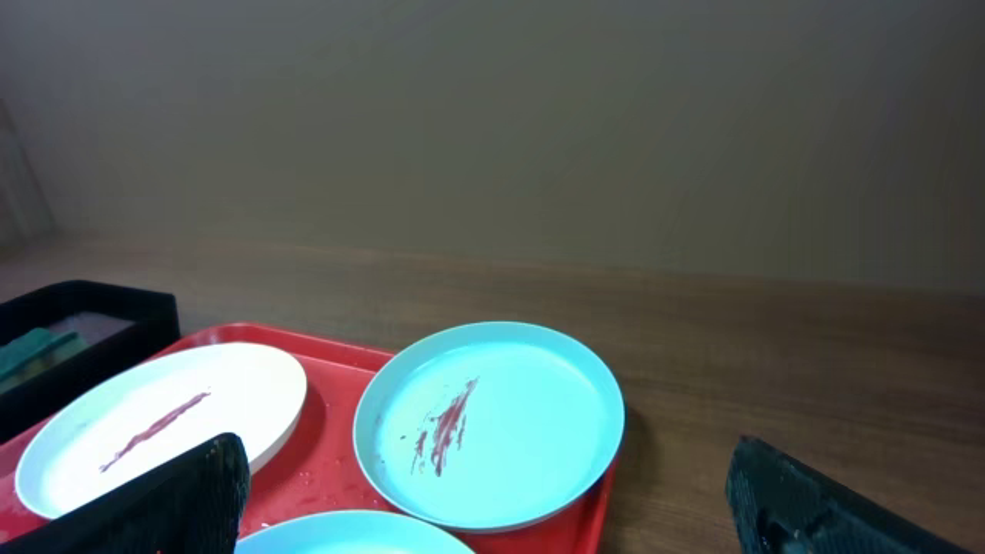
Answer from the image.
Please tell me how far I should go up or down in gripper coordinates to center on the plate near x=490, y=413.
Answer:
Down 17.0 cm.
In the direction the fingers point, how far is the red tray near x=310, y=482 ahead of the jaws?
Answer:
16.8 cm.
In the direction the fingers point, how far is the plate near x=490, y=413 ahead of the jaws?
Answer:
21.6 cm.
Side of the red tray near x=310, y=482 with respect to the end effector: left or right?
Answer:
Left.
